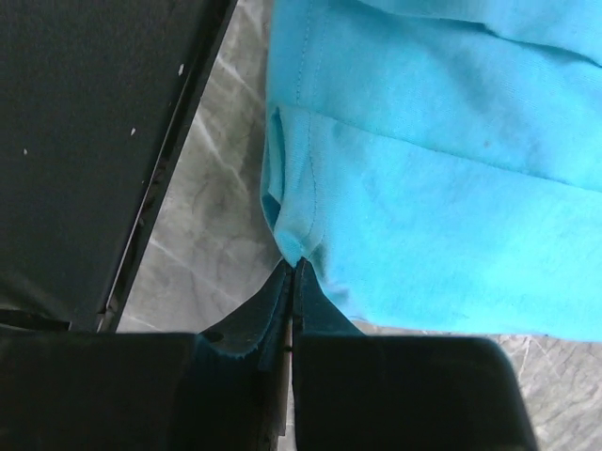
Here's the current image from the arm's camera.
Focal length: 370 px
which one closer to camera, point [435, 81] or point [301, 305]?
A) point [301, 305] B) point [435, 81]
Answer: A) point [301, 305]
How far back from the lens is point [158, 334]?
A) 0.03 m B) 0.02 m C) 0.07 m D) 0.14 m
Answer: A) 0.03 m
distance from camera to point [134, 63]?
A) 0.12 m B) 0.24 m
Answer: A) 0.12 m
